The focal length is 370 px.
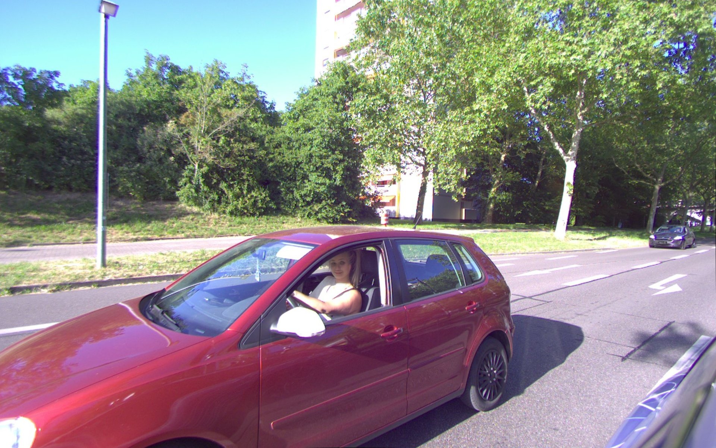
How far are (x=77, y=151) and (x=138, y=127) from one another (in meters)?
3.82

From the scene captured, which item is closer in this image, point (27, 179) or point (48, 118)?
point (27, 179)

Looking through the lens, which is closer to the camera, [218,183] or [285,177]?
[218,183]

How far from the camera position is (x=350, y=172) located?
77.6ft

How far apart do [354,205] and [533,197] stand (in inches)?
1009

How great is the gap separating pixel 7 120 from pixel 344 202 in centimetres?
1614

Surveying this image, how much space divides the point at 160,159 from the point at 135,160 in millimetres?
1305

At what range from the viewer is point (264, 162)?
863 inches

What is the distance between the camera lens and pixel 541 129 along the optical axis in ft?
91.1

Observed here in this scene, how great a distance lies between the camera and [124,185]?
18.2 metres

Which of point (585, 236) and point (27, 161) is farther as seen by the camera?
point (585, 236)

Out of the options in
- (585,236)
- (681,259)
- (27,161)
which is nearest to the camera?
(681,259)

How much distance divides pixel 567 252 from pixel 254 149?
57.3ft

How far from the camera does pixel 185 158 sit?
2025 centimetres

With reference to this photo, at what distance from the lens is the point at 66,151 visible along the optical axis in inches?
710

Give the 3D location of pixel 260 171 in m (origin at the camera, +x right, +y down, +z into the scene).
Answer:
(-5.38, -2.68, 21.37)

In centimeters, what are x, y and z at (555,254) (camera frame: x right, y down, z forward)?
(891, 149, 1632)

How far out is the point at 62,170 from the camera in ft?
57.3

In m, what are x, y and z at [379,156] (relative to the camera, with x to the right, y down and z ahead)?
(1.49, -3.50, 21.24)

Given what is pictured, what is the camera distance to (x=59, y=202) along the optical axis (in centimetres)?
1678

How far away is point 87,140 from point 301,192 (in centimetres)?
1104

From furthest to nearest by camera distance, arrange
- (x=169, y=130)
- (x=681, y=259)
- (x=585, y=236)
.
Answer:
(x=585, y=236) > (x=169, y=130) > (x=681, y=259)

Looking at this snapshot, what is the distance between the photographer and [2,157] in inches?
657
